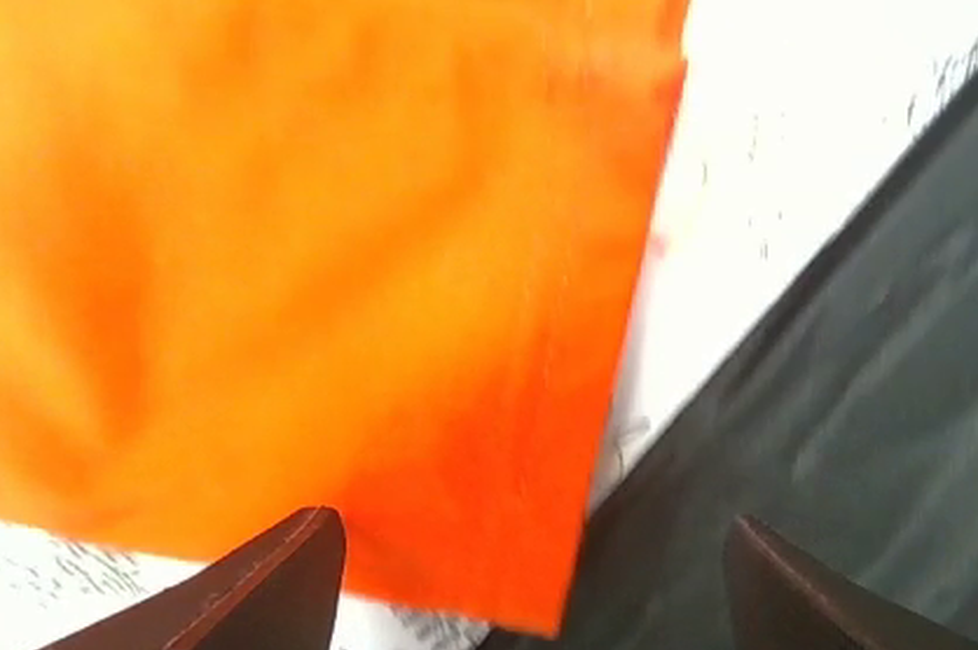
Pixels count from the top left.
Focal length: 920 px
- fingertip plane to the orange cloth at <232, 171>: 0.048 m
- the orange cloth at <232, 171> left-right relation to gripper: Left
